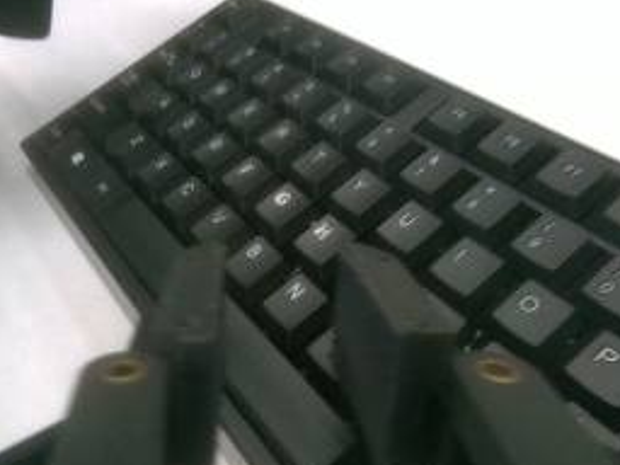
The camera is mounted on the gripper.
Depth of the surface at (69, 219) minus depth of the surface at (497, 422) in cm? approx. 14.3cm
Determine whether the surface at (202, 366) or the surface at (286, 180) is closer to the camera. the surface at (202, 366)
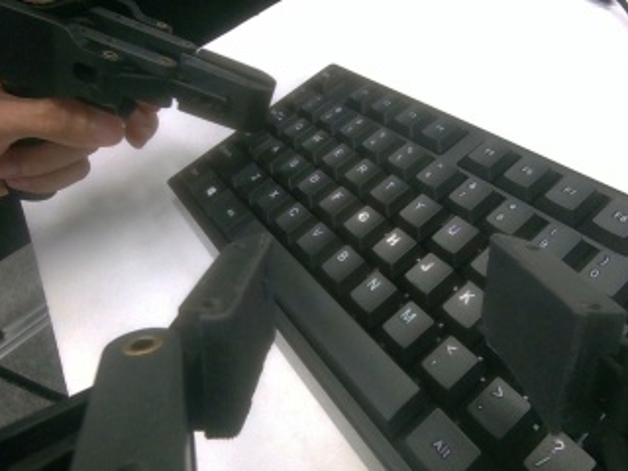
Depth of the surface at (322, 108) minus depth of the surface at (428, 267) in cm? approx. 8.6cm
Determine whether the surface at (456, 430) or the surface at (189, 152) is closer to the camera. the surface at (456, 430)
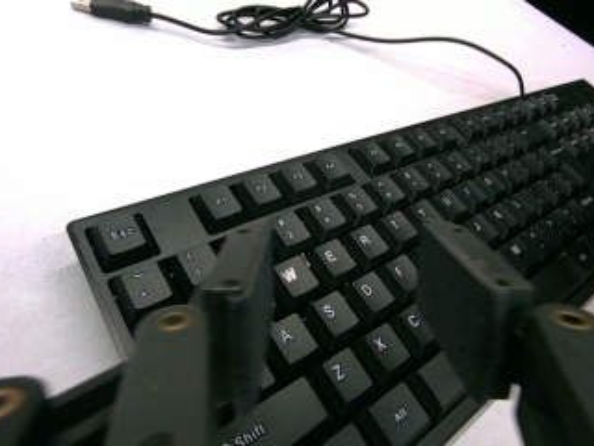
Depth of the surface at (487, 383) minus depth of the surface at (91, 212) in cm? approx. -9.5cm
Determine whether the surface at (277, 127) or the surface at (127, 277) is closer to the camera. the surface at (127, 277)
